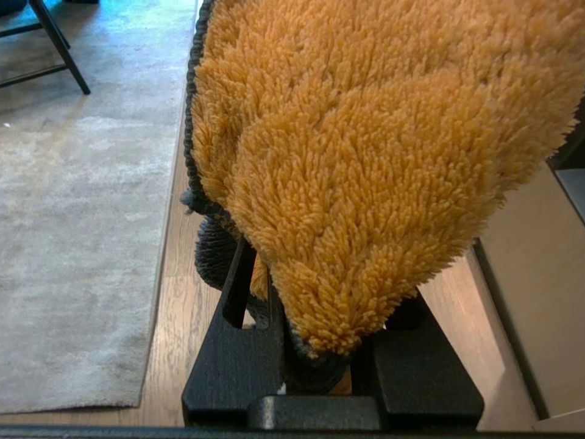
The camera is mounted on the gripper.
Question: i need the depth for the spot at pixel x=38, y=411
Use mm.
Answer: Its depth is about 862 mm.

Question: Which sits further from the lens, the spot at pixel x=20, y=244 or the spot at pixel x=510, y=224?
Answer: The more distant is the spot at pixel x=20, y=244.

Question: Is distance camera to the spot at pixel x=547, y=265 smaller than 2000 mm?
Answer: yep

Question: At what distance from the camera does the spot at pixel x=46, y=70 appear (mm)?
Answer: 1384 mm.

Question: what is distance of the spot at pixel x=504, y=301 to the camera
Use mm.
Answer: About 958 mm.

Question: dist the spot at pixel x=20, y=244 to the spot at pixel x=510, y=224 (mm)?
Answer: approx 1309 mm

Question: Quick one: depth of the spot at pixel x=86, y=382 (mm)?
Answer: I'd say 891 mm.

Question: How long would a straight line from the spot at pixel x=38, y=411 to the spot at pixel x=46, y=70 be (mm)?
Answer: Looks like 1159 mm.

